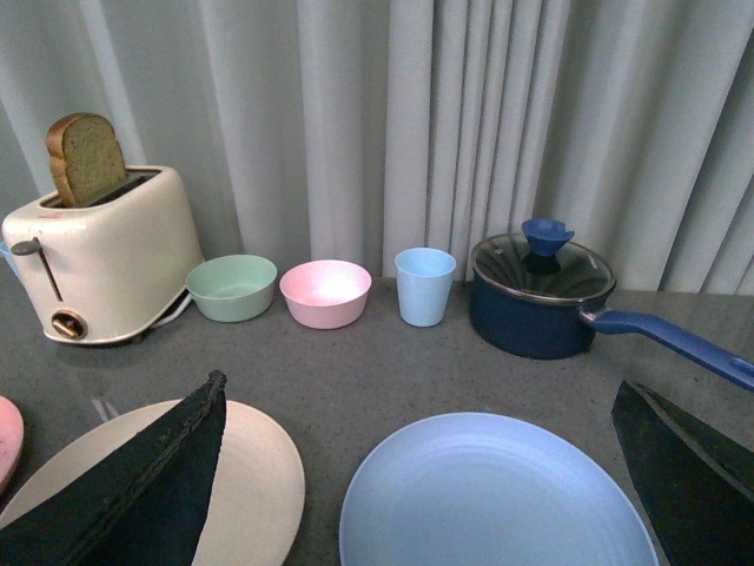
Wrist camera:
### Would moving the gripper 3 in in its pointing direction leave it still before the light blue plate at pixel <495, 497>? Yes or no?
Yes

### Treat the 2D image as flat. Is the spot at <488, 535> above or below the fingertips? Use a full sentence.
The spot at <488, 535> appears below the fingertips in the 2D image.

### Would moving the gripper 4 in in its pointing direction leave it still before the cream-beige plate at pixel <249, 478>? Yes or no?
Yes

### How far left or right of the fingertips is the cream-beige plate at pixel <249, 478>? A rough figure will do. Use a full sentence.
The left/right displacement of the cream-beige plate at pixel <249, 478> relative to the tool tip is 0.11 m to the left.

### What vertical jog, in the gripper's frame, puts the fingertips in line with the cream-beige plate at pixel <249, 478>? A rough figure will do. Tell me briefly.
Shift 0.26 m down.

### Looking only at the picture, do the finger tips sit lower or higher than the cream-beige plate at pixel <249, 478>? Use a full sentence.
In the picture, the finger tips appear higher than the cream-beige plate at pixel <249, 478>.

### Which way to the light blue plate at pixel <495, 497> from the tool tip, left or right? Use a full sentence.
The lateral correction needed for the light blue plate at pixel <495, 497> is to the right.

